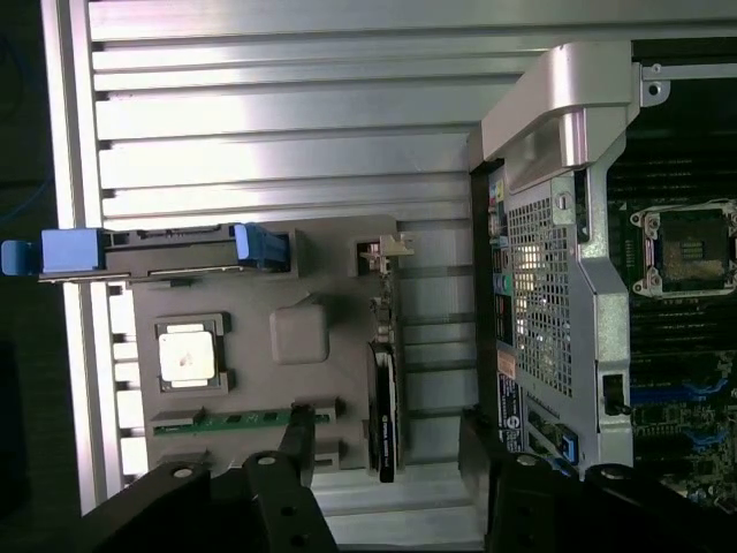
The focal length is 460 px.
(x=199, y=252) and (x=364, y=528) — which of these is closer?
(x=199, y=252)

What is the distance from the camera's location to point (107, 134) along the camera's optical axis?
0.372 metres

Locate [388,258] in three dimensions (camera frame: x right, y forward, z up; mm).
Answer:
(14, 296, 15)

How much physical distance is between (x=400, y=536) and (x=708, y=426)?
0.275 metres

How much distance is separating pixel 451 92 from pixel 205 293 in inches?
10.35

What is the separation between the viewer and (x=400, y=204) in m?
0.380

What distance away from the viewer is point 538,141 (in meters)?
0.257

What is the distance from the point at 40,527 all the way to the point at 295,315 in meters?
1.479

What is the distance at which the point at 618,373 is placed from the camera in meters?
0.216

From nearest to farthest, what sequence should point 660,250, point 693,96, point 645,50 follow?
point 645,50 < point 693,96 < point 660,250

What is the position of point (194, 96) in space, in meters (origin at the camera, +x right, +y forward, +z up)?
(-0.144, 0.373, 0.154)

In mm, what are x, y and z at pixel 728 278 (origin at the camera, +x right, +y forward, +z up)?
(296, 367, 3)

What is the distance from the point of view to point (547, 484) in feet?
0.327

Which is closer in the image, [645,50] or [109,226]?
[645,50]

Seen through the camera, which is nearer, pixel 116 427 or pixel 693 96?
pixel 693 96

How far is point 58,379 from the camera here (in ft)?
4.007

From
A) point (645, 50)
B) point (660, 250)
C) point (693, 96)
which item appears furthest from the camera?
point (660, 250)

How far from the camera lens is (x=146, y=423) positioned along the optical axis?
14.46 inches

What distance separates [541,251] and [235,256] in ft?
0.580

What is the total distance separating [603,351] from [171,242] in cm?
21.5

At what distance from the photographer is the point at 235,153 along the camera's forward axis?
0.375m

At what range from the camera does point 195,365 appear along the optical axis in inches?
14.06

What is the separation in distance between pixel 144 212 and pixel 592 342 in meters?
0.345
